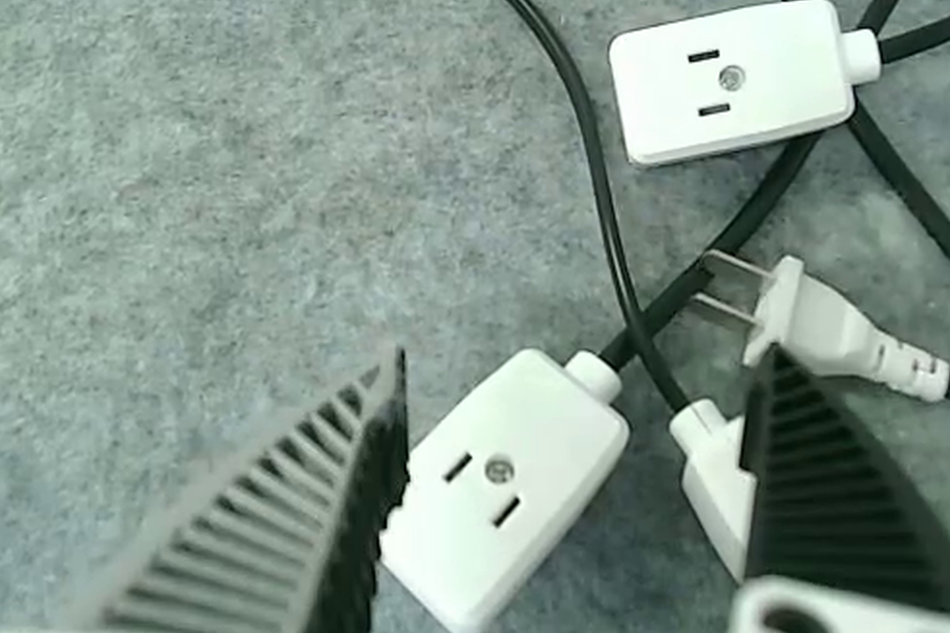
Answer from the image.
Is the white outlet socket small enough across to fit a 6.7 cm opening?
Yes.

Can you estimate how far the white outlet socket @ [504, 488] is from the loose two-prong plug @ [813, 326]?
Approximately 7.1 cm.

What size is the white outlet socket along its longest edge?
Around 5.7 cm long.

